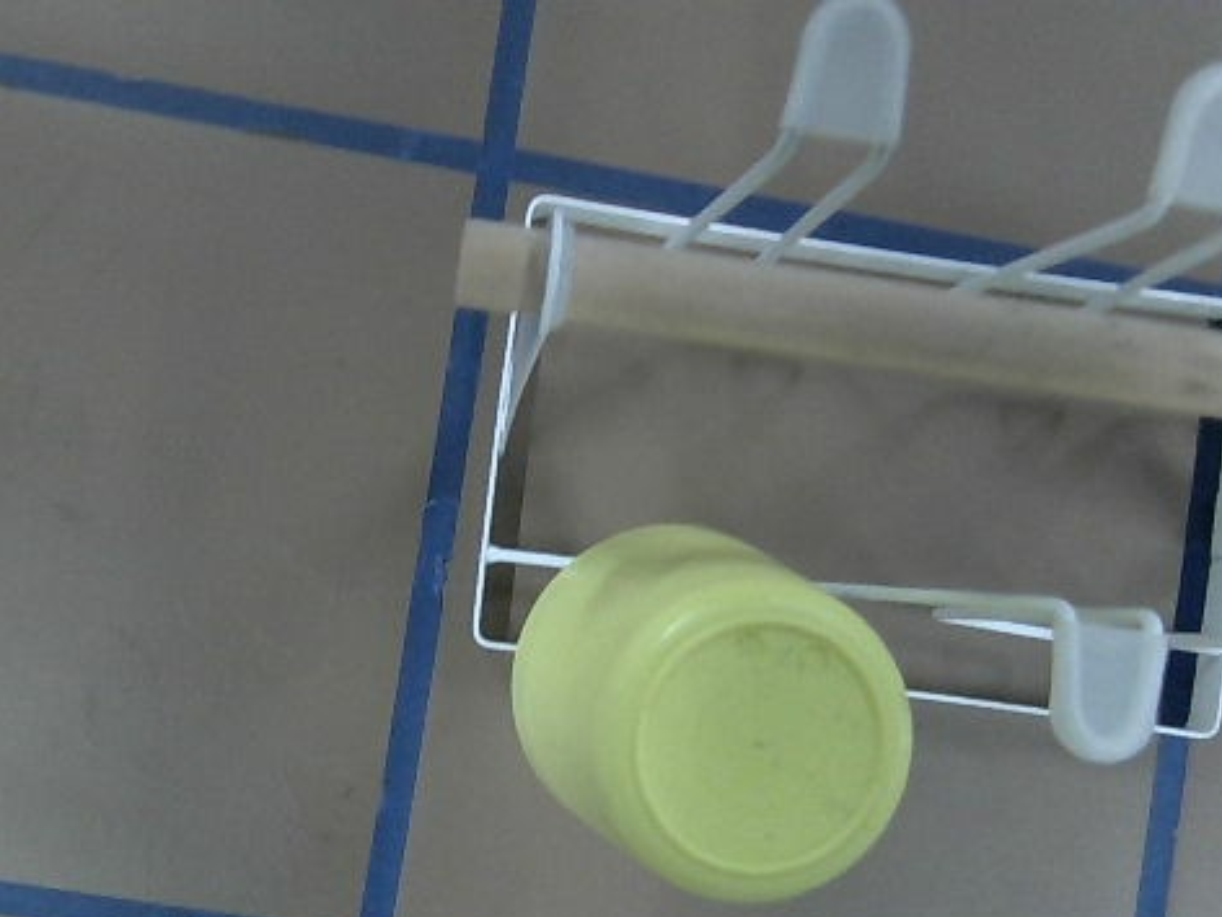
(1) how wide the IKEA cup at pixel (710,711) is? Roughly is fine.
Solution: About 6 centimeters.
